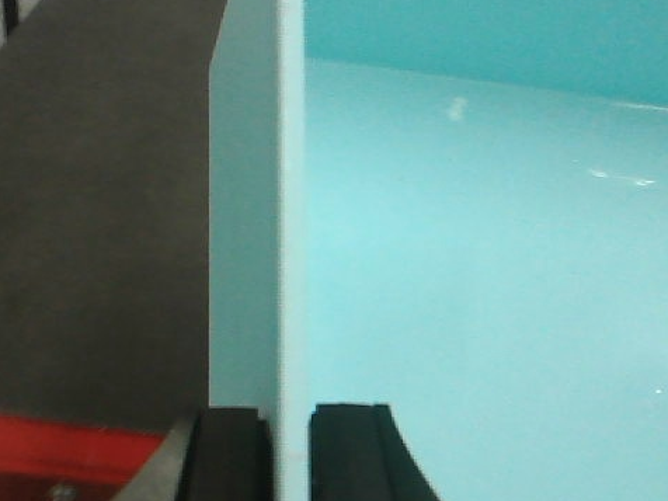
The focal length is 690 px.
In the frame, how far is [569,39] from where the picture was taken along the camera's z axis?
0.820 ft

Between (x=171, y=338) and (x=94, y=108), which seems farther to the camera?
(x=94, y=108)

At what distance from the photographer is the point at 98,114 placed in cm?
78.1

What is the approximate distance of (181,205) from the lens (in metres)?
0.73

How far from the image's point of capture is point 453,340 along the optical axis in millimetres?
231

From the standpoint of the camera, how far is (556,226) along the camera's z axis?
25.1cm

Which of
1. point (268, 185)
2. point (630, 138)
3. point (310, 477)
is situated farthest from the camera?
point (630, 138)

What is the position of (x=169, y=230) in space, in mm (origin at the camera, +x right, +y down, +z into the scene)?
(-169, -20, 700)

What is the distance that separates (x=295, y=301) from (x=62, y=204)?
25.58 inches

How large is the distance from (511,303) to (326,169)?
0.08 m

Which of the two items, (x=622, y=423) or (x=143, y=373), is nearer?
(x=622, y=423)

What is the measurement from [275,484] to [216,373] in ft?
0.32

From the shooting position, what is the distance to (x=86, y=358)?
53.4 centimetres

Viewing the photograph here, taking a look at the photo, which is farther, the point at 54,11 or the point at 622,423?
the point at 54,11

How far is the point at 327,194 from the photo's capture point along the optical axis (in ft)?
0.79

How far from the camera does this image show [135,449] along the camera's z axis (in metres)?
0.45

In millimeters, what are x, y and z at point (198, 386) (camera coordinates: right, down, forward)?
(-110, 111, 555)

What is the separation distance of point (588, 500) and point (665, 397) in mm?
48

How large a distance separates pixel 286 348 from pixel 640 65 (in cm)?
21.1

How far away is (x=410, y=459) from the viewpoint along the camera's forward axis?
9.8cm

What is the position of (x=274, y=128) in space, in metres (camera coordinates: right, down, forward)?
(-0.011, -0.022, 0.126)

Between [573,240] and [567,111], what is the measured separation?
0.173 feet

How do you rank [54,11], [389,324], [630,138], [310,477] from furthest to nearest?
1. [54,11]
2. [630,138]
3. [389,324]
4. [310,477]
